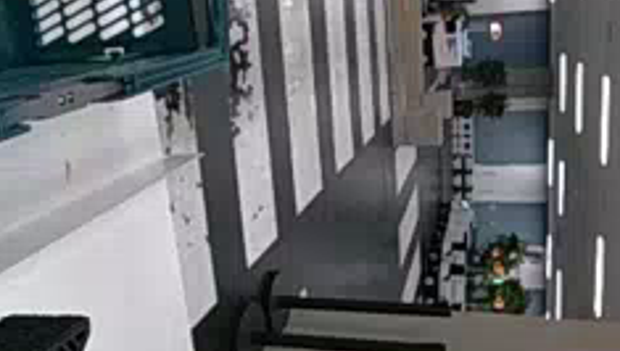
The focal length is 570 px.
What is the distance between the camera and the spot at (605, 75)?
The camera is 7.83 metres from the spot at (605, 75).
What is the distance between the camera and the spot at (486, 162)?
The camera is 13.55 metres from the spot at (486, 162).
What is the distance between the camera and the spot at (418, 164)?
The camera is 8.87 metres from the spot at (418, 164).
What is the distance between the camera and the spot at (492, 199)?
The camera is 13.61 metres from the spot at (492, 199).
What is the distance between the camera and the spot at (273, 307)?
The camera is 2.88 metres from the spot at (273, 307).
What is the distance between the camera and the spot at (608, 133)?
The camera is 7.65 metres from the spot at (608, 133).
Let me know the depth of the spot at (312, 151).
Approximately 3.63 metres.
